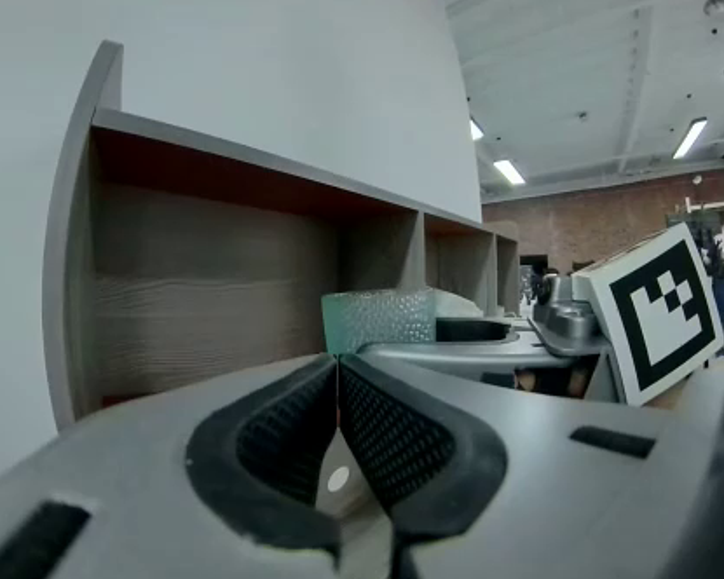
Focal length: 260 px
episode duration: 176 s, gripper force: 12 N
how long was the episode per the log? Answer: The episode lasted 176 s.
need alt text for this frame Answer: Wrist camera view of a gripper with black textured finger pads in front of a grey wooden shelf unit, with a room and ceiling lights behind.
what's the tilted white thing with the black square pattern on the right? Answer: It's a fiducial marker, the kind used for visual tracking, on a white panel or box.
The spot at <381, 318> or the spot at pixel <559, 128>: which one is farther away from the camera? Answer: the spot at pixel <559, 128>
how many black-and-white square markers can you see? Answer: Just one
